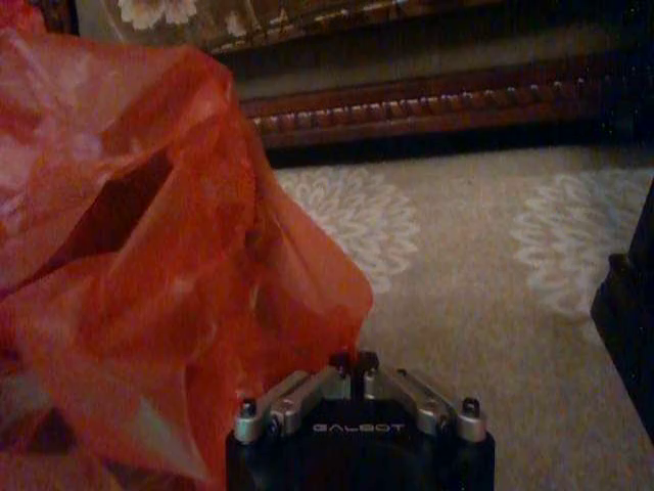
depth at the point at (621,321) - 38 centimeters
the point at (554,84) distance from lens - 62 centimeters
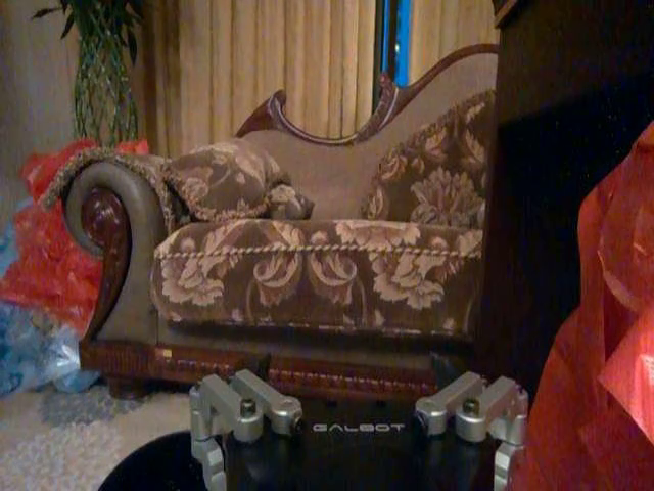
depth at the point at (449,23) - 219 centimeters
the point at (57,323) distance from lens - 114 centimeters
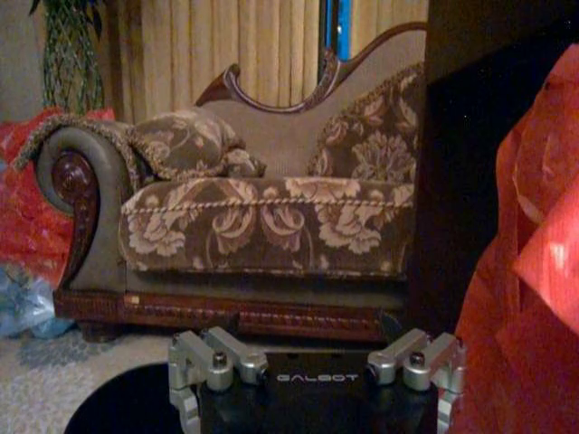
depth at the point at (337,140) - 148 centimeters
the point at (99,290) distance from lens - 106 centimeters
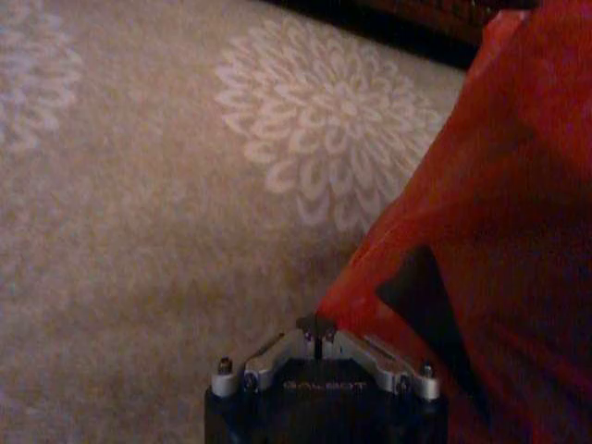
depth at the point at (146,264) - 29 centimeters
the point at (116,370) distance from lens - 24 centimeters
